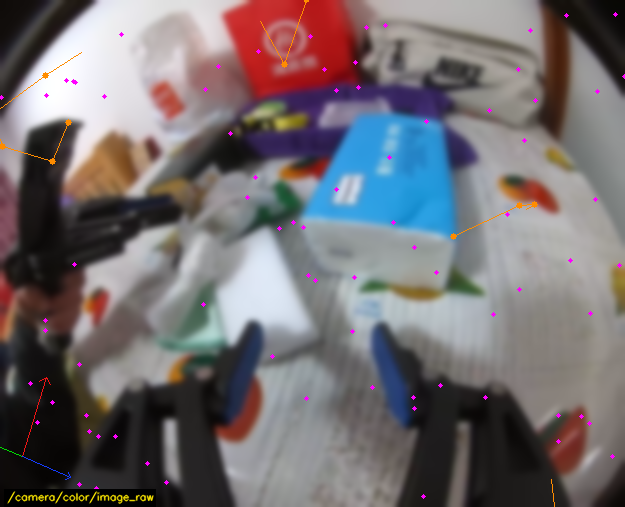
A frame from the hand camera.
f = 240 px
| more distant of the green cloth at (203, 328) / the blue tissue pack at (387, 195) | The green cloth |
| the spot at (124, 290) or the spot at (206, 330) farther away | The spot at (124, 290) |
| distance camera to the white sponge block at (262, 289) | 14.4 centimeters |
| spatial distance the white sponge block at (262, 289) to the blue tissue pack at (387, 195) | 9.2 centimeters |
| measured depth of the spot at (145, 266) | 23.0 centimeters |
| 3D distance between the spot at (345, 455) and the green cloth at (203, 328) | 12.3 centimeters |
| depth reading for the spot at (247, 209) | 19.0 centimeters |
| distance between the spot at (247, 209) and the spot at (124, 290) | 19.1 centimeters |
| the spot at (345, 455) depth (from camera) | 10.1 centimeters |
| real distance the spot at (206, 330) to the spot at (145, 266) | 15.4 centimeters |
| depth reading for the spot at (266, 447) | 11.0 centimeters |
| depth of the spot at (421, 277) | 14.0 centimeters |
